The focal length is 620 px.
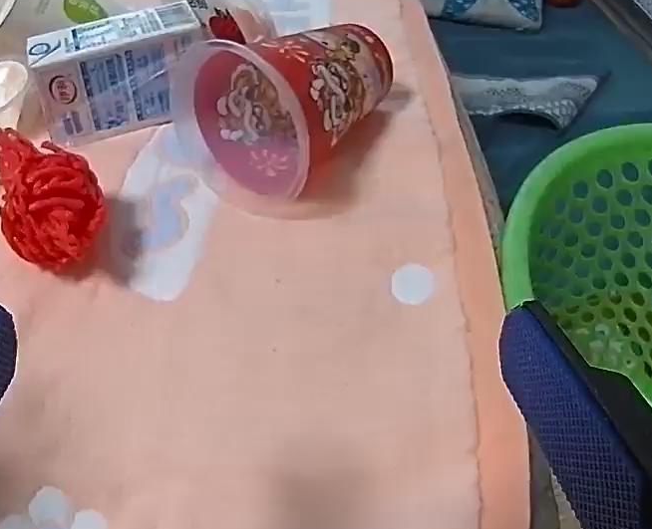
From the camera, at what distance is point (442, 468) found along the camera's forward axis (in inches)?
8.86

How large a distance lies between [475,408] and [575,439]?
0.519 feet

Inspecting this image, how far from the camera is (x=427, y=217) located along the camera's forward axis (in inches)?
12.48

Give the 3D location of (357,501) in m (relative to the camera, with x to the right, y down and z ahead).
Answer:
(0.013, 0.089, 0.217)

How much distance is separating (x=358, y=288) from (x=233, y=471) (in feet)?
0.344

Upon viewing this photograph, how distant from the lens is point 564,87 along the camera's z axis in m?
0.907

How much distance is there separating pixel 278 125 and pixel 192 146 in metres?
0.063

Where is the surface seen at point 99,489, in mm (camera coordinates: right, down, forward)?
(-83, 91, 216)

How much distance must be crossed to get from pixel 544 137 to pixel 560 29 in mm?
393

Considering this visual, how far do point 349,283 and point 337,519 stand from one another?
0.115 m

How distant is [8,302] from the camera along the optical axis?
0.898 feet

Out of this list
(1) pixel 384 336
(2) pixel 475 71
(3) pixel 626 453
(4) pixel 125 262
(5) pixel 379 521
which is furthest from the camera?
(2) pixel 475 71

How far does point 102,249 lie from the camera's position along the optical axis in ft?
0.991

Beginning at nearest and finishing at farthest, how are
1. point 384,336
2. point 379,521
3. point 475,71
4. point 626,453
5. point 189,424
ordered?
point 626,453, point 379,521, point 189,424, point 384,336, point 475,71

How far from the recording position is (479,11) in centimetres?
107.6

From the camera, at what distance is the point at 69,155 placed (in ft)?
0.914

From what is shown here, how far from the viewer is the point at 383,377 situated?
0.834 ft

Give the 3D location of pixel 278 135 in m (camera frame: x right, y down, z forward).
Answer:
(-0.025, -0.067, 0.318)

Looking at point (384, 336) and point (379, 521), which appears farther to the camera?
point (384, 336)

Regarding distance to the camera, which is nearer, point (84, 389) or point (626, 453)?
point (626, 453)

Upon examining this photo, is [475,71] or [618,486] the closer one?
[618,486]

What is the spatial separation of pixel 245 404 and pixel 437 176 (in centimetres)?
16.8

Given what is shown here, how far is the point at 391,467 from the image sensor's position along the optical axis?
227mm
